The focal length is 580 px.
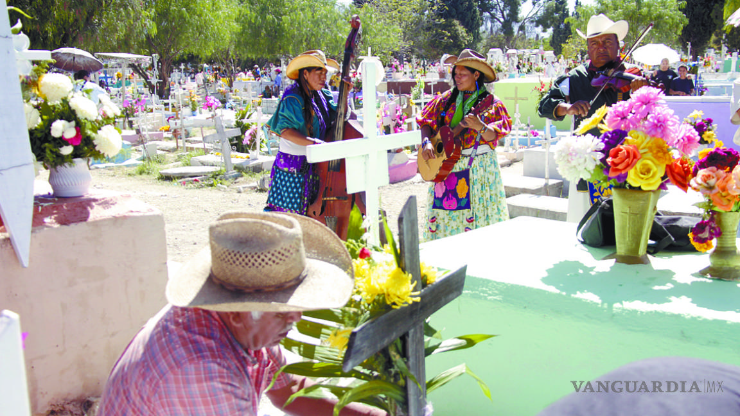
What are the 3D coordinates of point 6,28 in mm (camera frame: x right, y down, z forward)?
(-1338, -661, 2127)

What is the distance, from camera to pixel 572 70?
4070 millimetres

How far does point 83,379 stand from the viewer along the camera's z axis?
265 cm

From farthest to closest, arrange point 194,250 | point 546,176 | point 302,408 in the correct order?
point 546,176 → point 194,250 → point 302,408

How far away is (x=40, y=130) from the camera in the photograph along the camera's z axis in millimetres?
2717

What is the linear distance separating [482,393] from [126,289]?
5.42 feet

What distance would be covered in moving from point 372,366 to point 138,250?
1537mm

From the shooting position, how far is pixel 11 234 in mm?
2193

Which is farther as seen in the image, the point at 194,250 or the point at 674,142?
the point at 194,250

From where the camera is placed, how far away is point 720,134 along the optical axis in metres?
7.13

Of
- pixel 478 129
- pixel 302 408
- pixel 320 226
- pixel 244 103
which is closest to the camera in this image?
pixel 320 226

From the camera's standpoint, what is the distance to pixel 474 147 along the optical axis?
410 cm

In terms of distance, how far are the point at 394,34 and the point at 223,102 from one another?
1669 cm

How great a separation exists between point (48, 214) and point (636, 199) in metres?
2.40

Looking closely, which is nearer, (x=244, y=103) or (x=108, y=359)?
(x=108, y=359)

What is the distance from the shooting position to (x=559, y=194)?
23.8ft

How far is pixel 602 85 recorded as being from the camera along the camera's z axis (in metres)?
3.70

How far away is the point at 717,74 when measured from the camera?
24594 mm

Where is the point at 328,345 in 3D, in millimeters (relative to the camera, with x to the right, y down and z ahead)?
(-129, 429, 1805)

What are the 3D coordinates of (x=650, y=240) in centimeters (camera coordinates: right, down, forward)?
(118, 14, 243)

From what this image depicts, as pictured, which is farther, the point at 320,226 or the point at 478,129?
the point at 478,129

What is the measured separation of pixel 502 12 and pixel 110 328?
72.7 m

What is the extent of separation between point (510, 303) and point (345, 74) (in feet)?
6.39
